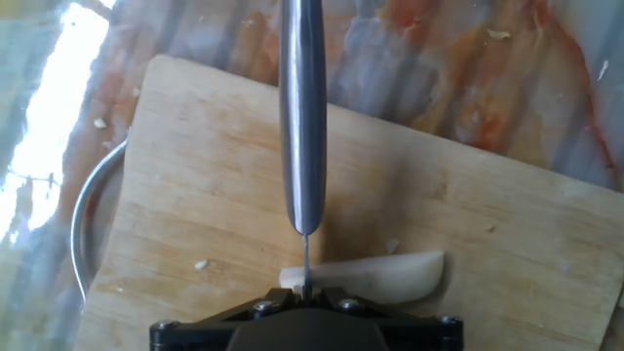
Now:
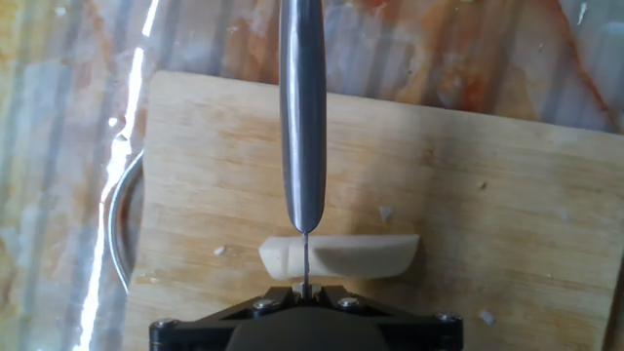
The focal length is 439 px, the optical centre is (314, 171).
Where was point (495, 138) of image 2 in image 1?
[510, 182]
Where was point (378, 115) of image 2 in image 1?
[396, 141]
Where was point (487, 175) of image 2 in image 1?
[497, 217]
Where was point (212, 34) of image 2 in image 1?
[223, 25]
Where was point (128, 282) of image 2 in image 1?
[86, 288]
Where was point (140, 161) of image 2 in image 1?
[122, 152]
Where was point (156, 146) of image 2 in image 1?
[144, 139]
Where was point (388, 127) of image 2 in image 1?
[404, 154]
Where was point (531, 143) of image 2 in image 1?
[543, 192]
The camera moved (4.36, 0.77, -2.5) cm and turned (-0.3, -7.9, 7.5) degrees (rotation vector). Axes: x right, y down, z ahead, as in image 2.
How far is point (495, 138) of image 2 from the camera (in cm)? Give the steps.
Same point in image 1: (510, 182)
Lens distortion: small
With the camera's turn undone = (510, 182) rotated by (0.3, 7.9, -7.5) degrees = (587, 149)
Shift in x = 587 - 495 = 92 px
Pixels from centre = 587 - 314 = 273 px
Depth = (focal length * move right - pixels from centre * move ahead) / shift = (439 * 4.36 - 273 * (-2.5)) / 92 = (1914.04 - (-682.5)) / 92 = 2596.54 / 92 = 28.2 cm
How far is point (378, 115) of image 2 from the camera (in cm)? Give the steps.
Same point in image 1: (396, 141)
Lens distortion: small
With the camera's turn undone = (396, 141) rotated by (0.3, 7.9, -7.5) degrees = (456, 123)
Shift in x = 456 - 378 = 78 px
Pixels from centre = 456 - 314 = 142 px
Depth = (focal length * move right - pixels from centre * move ahead) / shift = (439 * 4.36 - 142 * (-2.5)) / 78 = (1914.04 - (-355)) / 78 = 2269.04 / 78 = 29.1 cm
